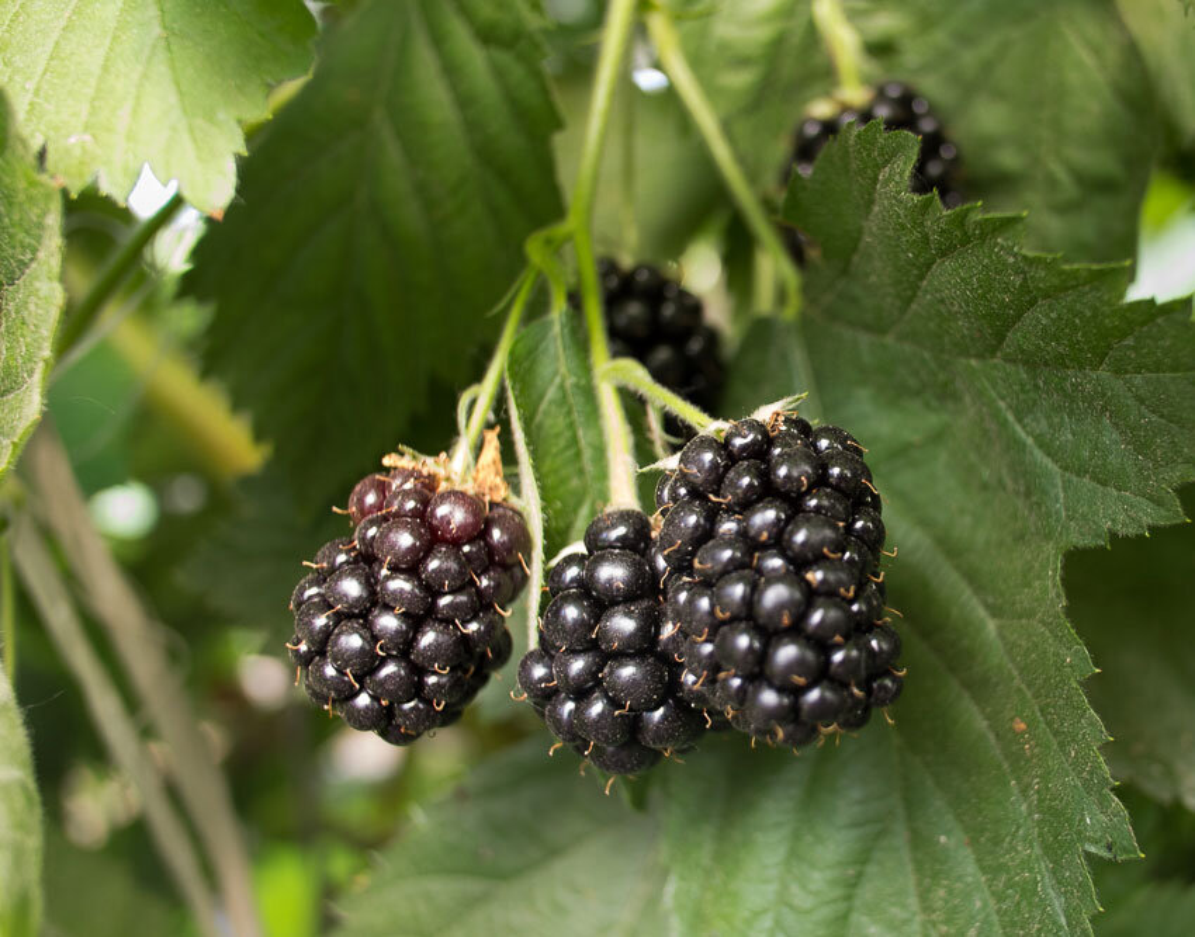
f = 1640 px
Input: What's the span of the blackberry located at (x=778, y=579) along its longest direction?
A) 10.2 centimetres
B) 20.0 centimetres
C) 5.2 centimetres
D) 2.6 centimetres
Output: D
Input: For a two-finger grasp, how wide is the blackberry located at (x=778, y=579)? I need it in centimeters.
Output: 1.7 centimetres
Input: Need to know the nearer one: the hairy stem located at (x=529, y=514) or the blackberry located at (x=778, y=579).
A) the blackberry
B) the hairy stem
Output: A
